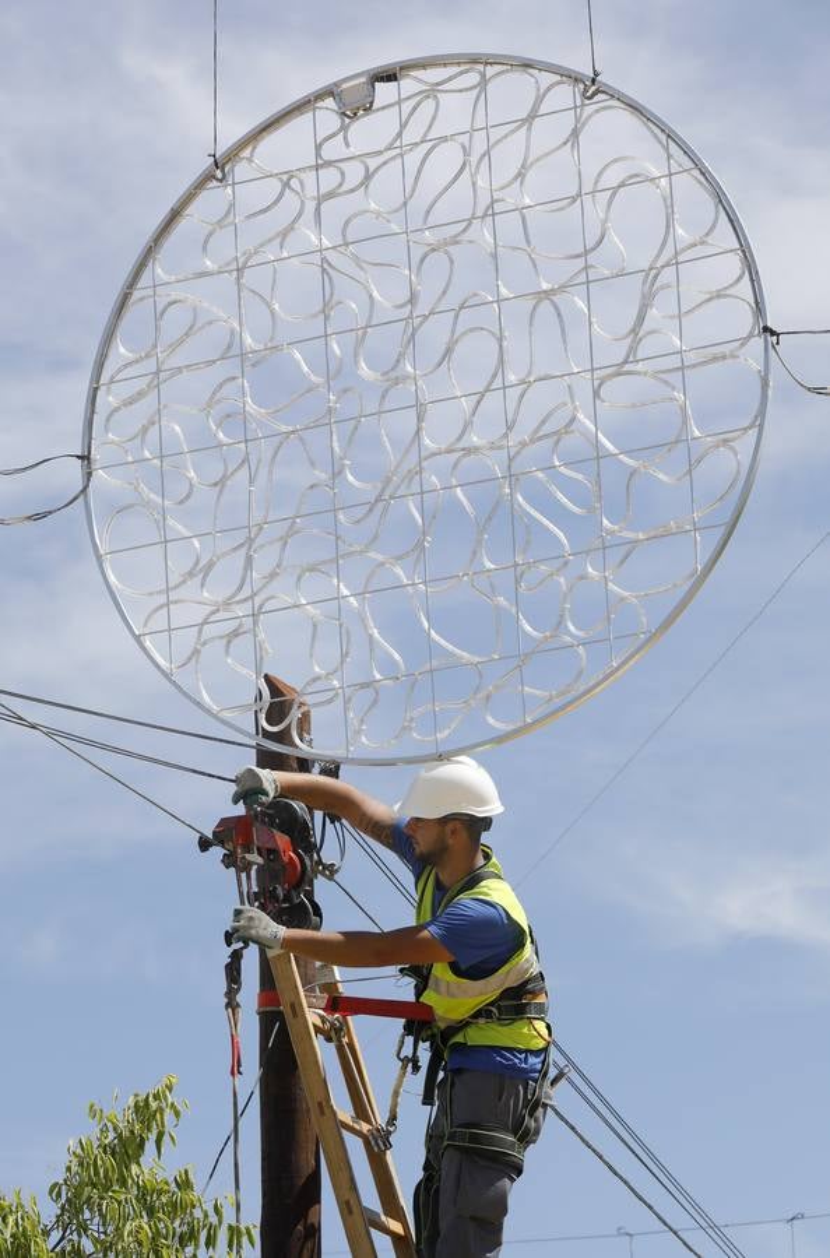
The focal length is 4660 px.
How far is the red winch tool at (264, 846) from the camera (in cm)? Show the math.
Edges: (217, 824), (304, 877)
Actual size across the view ≈ 37.3 cm
Size in pixels = sqrt((304 - 217)^2 + (877 - 824)^2) = 102 px
Depth = focal length * actual size / size in pixels = 4660 * 37.3 / 102 = 1704.1 cm
